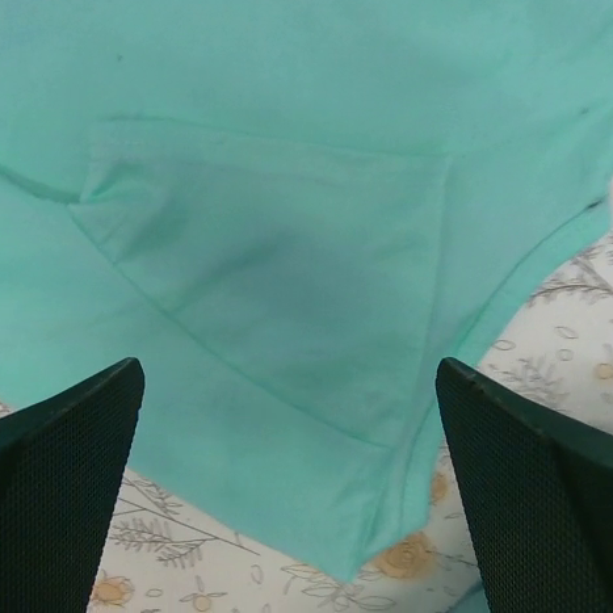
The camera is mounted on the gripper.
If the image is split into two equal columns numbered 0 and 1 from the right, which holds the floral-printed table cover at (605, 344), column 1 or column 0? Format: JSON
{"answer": "column 0"}
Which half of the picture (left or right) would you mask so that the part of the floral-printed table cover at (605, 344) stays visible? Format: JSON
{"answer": "left"}
